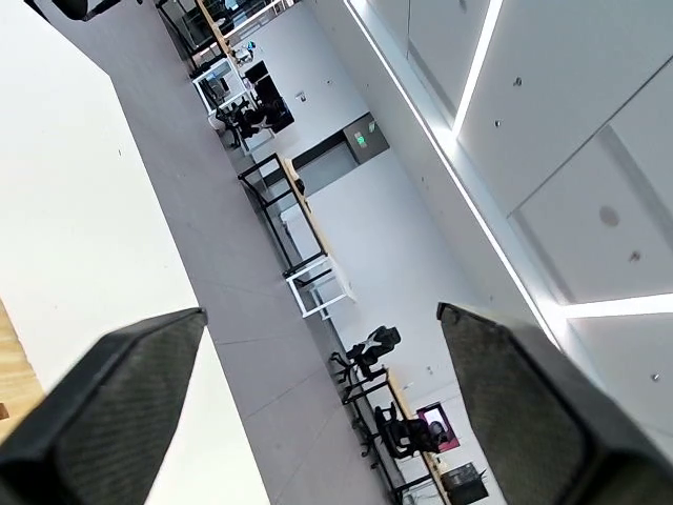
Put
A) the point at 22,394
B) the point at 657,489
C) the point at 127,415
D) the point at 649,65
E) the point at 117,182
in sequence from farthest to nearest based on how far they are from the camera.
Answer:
1. the point at 649,65
2. the point at 117,182
3. the point at 22,394
4. the point at 127,415
5. the point at 657,489

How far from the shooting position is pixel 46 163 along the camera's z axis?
0.40 meters

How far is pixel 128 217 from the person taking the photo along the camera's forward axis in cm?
49.2

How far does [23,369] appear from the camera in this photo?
9.95 inches

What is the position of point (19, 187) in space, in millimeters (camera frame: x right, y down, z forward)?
(-342, -104, 348)

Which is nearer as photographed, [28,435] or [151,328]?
[28,435]

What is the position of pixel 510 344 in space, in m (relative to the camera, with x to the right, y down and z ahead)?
(0.037, 0.013, 0.066)

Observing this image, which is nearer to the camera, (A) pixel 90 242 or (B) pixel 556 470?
(B) pixel 556 470

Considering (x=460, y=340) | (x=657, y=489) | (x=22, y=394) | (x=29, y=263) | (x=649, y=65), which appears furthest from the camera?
(x=649, y=65)

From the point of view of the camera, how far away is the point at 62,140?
448 mm

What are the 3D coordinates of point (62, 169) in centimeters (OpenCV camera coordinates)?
(-35.3, -14.7, 42.0)

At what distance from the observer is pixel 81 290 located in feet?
1.17

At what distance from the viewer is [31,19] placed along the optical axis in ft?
1.67

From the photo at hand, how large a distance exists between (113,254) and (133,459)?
1.455 feet

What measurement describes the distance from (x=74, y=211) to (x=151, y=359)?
44.7 centimetres

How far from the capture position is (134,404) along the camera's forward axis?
0.216 ft

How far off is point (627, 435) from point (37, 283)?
43.0 centimetres

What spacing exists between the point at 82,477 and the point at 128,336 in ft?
0.09

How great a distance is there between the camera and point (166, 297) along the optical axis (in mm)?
478

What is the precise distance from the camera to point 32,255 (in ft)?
1.06

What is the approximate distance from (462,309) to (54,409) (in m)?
0.09

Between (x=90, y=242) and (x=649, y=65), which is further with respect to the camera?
(x=649, y=65)

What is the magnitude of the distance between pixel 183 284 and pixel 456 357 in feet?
1.71
